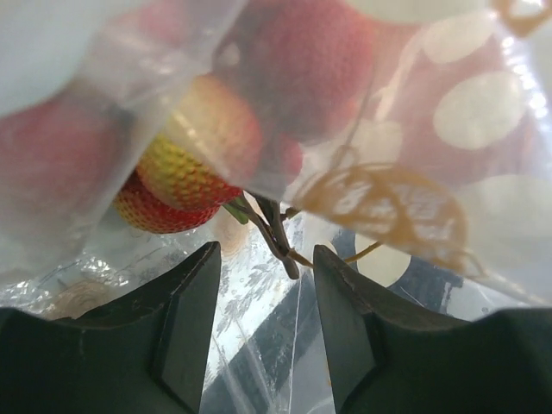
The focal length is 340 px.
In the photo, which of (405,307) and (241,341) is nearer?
(405,307)

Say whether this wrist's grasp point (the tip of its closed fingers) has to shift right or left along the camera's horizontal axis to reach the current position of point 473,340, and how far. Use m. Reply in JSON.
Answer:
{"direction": "right", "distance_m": 0.025}

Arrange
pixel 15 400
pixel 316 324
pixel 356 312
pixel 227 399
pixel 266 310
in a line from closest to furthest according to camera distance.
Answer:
pixel 15 400 → pixel 356 312 → pixel 227 399 → pixel 266 310 → pixel 316 324

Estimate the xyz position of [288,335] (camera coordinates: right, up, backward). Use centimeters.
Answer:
(2.1, -13.5, -36.3)

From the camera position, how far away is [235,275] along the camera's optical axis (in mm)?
236

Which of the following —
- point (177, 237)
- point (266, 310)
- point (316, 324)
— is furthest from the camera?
point (316, 324)

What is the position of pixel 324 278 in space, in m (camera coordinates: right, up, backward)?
(0.020, -0.024, -0.119)

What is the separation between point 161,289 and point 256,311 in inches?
7.83

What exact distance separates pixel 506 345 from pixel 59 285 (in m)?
0.136

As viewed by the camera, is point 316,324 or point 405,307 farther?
point 316,324

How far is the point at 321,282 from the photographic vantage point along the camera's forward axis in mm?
129

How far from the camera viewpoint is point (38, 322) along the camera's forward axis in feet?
0.127

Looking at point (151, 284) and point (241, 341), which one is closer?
point (151, 284)

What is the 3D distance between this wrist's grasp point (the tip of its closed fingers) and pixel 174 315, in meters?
0.072

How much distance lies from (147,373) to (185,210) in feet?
0.165

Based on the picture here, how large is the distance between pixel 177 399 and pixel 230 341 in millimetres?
174

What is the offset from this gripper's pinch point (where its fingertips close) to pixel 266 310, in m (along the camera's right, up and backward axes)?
(-0.001, -0.070, -0.148)

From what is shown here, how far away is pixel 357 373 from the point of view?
3.03 inches

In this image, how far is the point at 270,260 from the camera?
284 millimetres

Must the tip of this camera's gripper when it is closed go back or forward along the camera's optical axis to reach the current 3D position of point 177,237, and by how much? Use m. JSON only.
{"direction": "forward", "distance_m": 0.025}

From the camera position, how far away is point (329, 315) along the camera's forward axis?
0.112 m

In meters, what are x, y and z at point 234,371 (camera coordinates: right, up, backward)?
(-0.028, -0.127, -0.265)

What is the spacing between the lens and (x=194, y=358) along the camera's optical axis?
0.102m

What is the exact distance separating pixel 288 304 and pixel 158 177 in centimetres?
27.4

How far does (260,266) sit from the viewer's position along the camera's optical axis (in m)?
0.268

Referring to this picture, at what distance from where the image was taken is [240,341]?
264mm

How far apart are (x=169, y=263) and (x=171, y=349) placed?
0.101m
